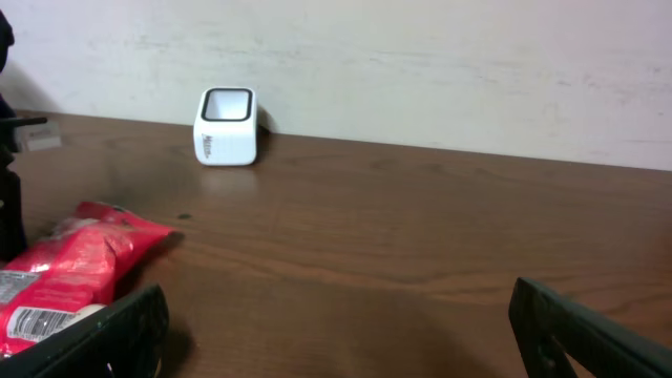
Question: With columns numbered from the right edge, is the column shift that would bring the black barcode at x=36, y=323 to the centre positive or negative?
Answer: negative

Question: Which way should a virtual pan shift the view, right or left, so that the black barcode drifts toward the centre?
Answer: left

